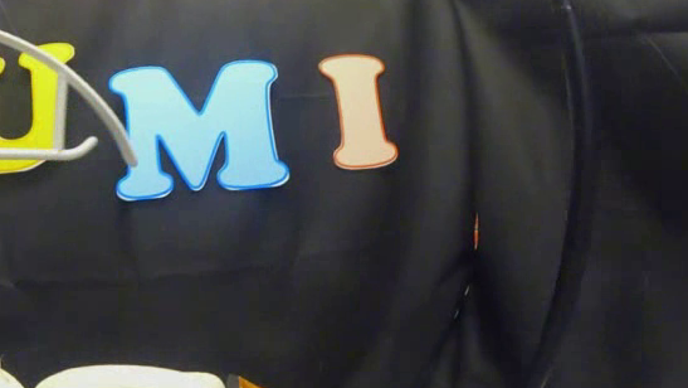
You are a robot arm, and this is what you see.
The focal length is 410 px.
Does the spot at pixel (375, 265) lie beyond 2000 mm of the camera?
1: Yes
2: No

2

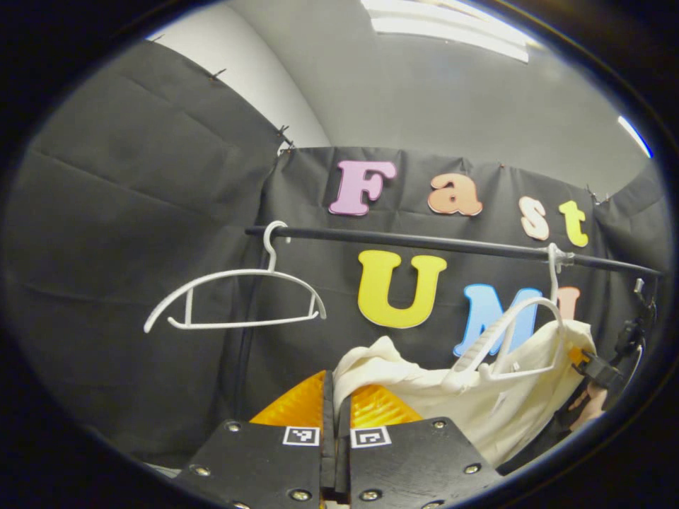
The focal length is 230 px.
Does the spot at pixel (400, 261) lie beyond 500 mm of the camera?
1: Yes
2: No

1

